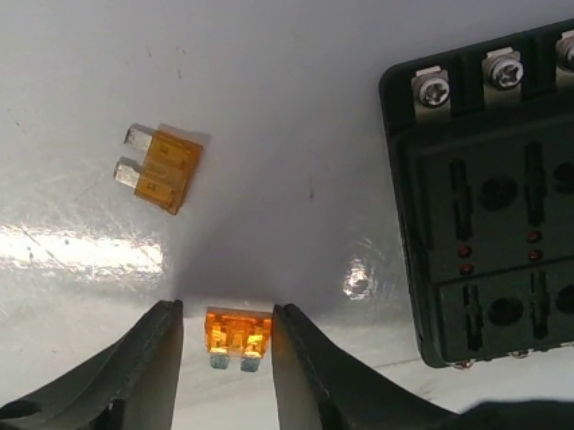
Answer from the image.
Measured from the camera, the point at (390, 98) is 12.6 centimetres away.
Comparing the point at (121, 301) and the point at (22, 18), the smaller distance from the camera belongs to the point at (22, 18).
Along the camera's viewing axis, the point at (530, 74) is 12.2 centimetres out.
